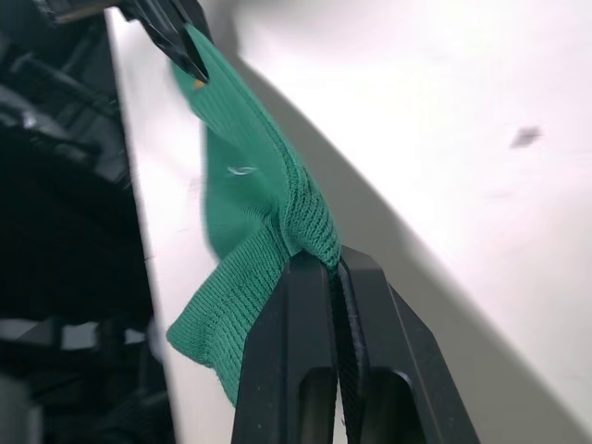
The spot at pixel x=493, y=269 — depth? The camera is 10 cm from the spot at pixel x=493, y=269.
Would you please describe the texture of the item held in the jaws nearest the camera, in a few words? Fine ribbed knit
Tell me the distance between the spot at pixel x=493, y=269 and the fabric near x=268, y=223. Around 7 cm, point to point.
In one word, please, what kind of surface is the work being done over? Table
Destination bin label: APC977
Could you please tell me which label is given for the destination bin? APC977
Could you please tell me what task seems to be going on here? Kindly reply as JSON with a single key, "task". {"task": "handling a piece of cloth with two grippers"}
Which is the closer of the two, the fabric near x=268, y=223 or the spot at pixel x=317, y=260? Going with the spot at pixel x=317, y=260.
